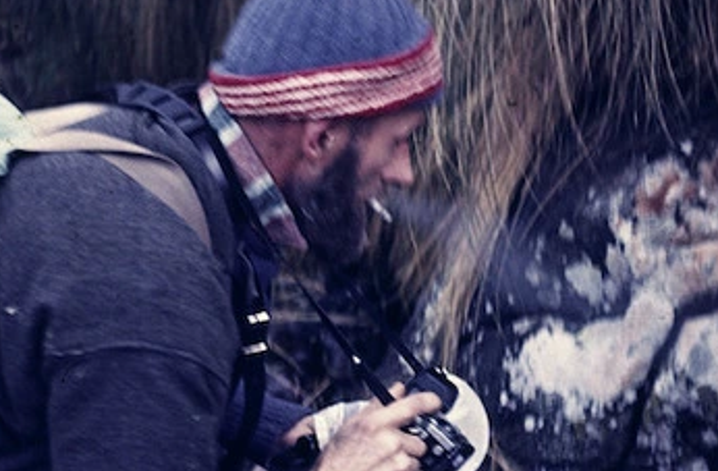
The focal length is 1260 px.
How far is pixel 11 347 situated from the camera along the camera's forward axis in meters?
1.41

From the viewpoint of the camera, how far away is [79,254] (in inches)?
55.0

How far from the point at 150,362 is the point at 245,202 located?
1.22ft

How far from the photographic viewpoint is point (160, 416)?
1.37 metres

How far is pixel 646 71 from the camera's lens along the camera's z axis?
8.67ft

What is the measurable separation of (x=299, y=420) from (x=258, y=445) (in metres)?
0.09

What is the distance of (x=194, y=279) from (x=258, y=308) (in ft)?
0.67

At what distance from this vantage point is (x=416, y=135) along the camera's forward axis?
2.81m

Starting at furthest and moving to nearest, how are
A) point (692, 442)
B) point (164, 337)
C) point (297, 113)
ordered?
point (692, 442) > point (297, 113) > point (164, 337)

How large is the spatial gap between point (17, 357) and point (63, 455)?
127 millimetres

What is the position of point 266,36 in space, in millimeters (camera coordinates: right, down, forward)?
(-121, -260, 1658)

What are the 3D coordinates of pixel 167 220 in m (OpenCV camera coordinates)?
(-0.22, -0.02, 1.45)

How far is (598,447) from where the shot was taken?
102 inches

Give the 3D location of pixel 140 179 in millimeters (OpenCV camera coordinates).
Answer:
(-261, -67, 1494)

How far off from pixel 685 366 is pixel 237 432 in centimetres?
114

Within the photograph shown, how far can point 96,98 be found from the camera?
177cm

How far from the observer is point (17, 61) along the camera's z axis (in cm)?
351

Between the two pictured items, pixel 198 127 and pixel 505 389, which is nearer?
pixel 198 127

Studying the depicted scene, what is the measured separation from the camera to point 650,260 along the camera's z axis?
2609mm

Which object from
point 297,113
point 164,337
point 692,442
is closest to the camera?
point 164,337

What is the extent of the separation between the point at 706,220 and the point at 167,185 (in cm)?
141

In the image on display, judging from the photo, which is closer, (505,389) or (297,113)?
(297,113)

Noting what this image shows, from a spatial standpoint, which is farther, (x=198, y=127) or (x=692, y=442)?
(x=692, y=442)
